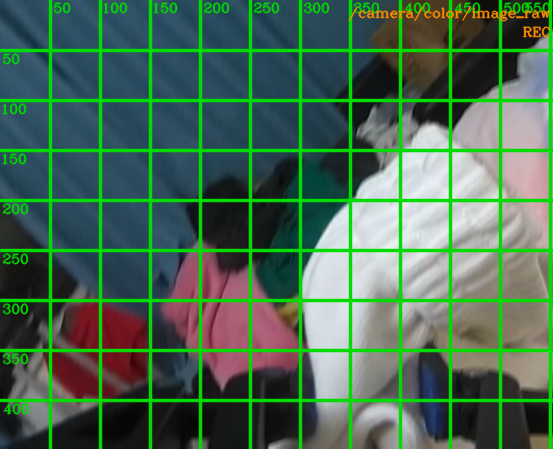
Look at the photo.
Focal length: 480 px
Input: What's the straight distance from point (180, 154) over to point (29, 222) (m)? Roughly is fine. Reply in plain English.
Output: Around 0.6 metres.
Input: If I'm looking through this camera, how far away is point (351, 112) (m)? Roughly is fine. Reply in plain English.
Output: Looks like 1.5 metres.
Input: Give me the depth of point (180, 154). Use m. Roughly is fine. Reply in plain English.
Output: Looks like 1.5 metres.
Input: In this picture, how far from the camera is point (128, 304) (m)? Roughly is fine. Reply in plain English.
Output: 1.5 metres or so.
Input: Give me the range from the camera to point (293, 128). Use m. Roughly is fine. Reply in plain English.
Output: It's roughly 1.5 metres from the lens.
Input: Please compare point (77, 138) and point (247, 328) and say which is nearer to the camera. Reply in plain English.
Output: It's point (247, 328).
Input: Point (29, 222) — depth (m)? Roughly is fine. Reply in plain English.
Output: Roughly 1.4 metres from the viewpoint.
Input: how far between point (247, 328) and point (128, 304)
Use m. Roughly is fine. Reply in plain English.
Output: Estimated: 0.5 metres.
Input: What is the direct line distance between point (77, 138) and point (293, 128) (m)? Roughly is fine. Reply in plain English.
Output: 0.7 metres
